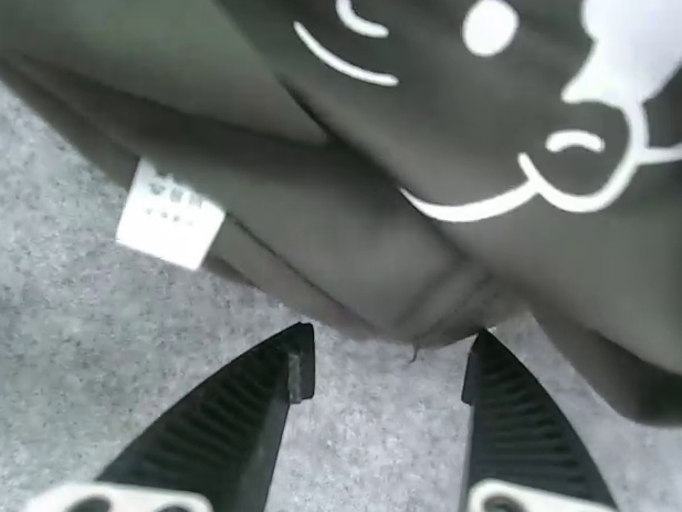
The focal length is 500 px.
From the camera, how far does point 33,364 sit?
16.4 centimetres

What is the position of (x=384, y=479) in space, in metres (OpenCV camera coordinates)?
(0.016, 0.082, 0.182)

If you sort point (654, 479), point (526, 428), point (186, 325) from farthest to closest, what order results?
point (654, 479) → point (186, 325) → point (526, 428)

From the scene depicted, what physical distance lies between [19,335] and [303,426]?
0.314 ft

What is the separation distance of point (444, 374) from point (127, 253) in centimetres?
10.6

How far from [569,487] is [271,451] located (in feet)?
0.18

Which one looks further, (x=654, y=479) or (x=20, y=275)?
(x=654, y=479)

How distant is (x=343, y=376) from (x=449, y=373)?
0.115 ft

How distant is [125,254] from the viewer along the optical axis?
0.485ft

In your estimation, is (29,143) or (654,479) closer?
(29,143)

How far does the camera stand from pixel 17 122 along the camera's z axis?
133mm

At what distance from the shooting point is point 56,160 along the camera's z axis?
0.449 feet

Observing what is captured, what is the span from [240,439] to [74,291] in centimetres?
9.1

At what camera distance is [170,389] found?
6.58 inches

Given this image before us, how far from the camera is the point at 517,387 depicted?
0.11m

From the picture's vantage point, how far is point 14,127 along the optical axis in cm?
13.3

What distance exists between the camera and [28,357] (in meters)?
0.16

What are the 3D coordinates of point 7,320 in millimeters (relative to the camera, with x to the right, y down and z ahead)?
(-104, 20, 157)

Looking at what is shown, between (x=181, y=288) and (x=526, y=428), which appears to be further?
(x=181, y=288)

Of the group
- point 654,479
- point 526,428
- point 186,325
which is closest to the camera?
point 526,428

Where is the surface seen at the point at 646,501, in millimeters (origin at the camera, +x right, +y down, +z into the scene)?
(115, 93, 186)

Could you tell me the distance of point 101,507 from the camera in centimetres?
7.2

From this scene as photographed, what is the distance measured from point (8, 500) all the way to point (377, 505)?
140 millimetres
